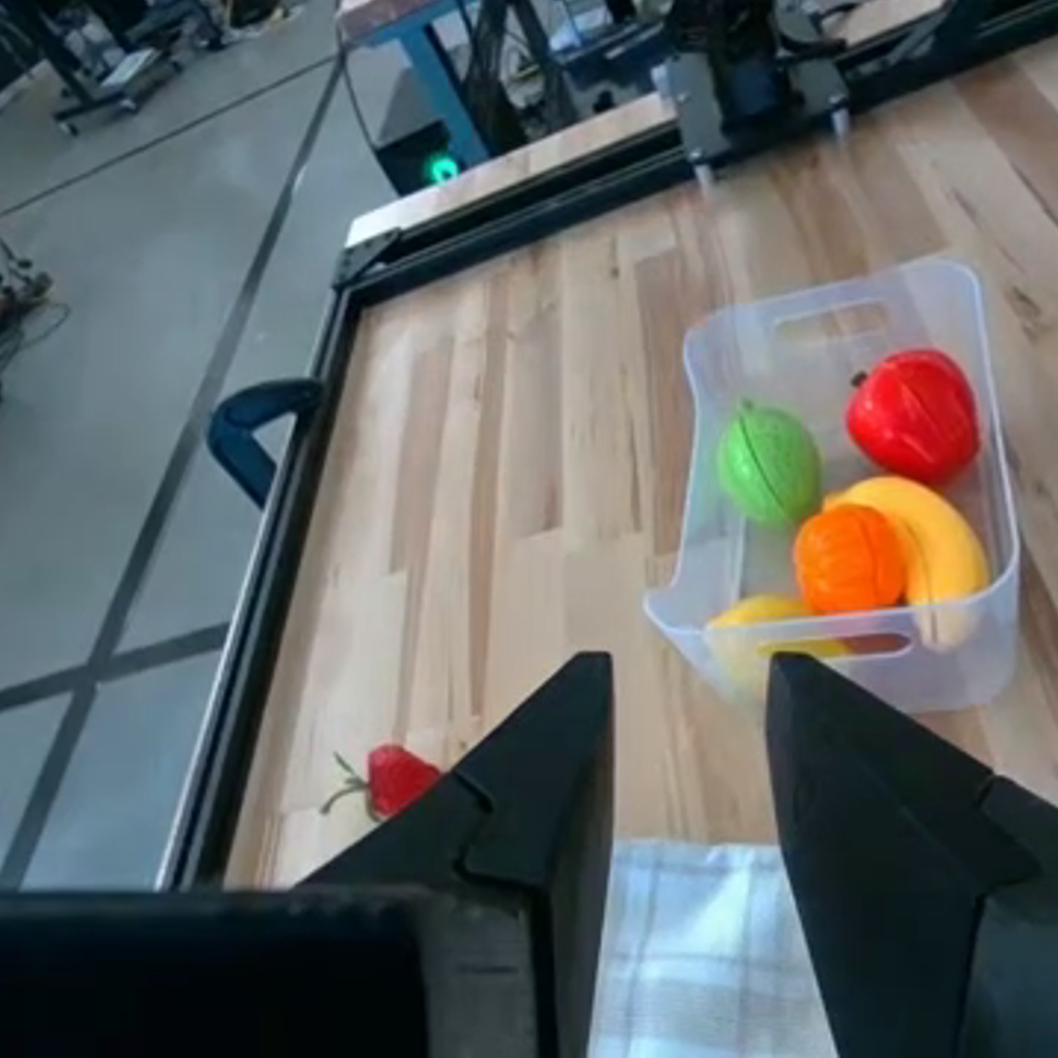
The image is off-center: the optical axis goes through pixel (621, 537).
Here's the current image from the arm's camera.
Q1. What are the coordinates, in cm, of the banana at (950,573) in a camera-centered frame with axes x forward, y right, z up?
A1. 38.4, 13.3, -1.5

